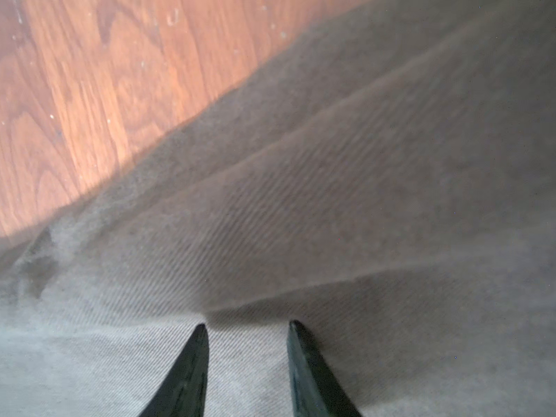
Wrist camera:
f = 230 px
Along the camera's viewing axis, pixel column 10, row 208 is 110 millimetres out.
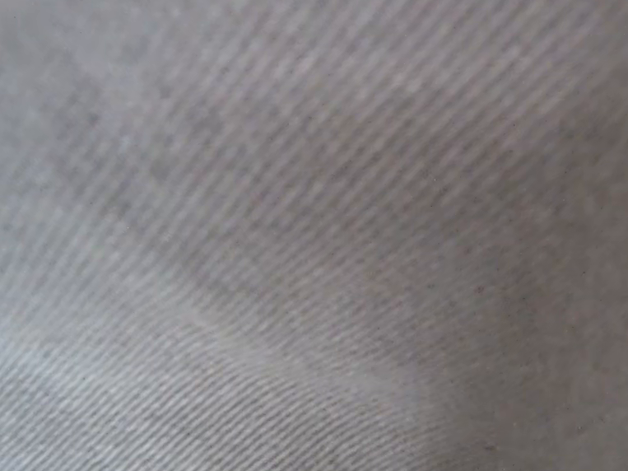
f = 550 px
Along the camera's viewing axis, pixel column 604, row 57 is 66 millimetres out.
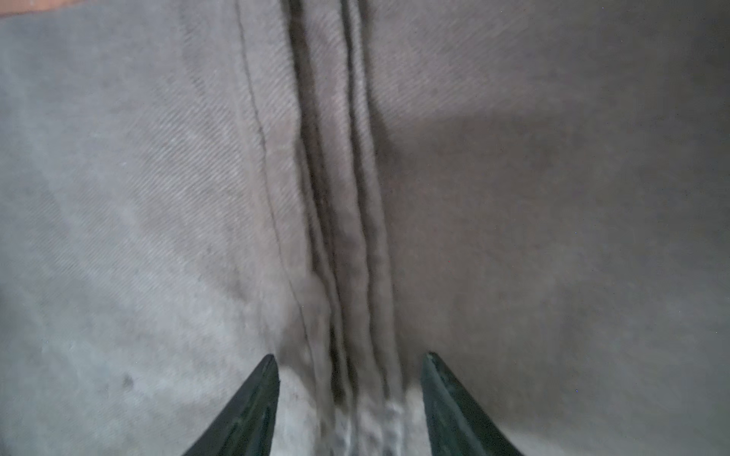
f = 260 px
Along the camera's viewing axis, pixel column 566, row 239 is 79 millimetres out.
